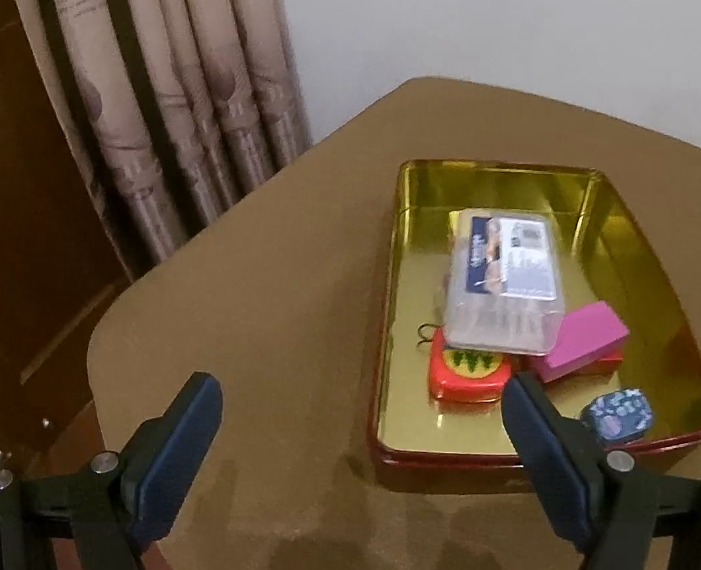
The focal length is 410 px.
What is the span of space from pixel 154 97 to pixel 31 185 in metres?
0.291

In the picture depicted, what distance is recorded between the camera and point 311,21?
0.647 meters

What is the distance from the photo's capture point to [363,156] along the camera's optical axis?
422mm

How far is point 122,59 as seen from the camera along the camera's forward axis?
0.514m

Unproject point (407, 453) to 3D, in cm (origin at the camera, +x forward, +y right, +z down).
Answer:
(15.3, 2.2, 6.8)

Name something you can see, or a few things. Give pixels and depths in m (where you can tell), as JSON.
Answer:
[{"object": "gold tin tray", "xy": [631, 287], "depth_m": 0.238}, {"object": "clear plastic box", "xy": [502, 281]}, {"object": "pink block", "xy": [582, 341], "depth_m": 0.196}, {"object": "red case", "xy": [466, 374], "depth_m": 0.208}, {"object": "curtain", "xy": [152, 49], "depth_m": 0.530}, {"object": "small blue patterned box", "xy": [618, 414], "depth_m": 0.169}]

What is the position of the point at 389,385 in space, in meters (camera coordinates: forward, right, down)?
(0.229, 0.022, 0.058)

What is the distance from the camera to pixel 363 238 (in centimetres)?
32.7

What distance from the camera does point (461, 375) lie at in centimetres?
20.8

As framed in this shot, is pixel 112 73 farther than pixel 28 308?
No

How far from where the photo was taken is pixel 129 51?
0.523 m

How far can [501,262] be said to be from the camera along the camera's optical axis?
7.99 inches

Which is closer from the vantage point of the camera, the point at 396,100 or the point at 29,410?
the point at 396,100

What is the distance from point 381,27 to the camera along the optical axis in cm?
58.4

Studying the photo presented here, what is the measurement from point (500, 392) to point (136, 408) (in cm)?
22.6

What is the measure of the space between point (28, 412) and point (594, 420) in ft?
3.379

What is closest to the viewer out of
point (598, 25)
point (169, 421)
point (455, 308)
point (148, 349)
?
point (169, 421)

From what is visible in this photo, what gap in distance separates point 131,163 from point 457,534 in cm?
68.6
